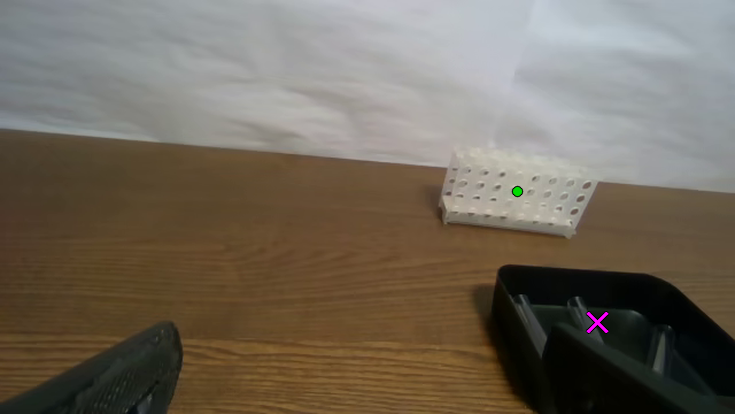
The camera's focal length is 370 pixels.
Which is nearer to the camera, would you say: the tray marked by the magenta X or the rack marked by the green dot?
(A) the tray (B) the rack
A
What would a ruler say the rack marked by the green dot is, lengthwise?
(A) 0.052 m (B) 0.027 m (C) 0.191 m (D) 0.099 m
C
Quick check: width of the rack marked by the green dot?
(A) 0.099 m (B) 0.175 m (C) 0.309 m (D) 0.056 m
A
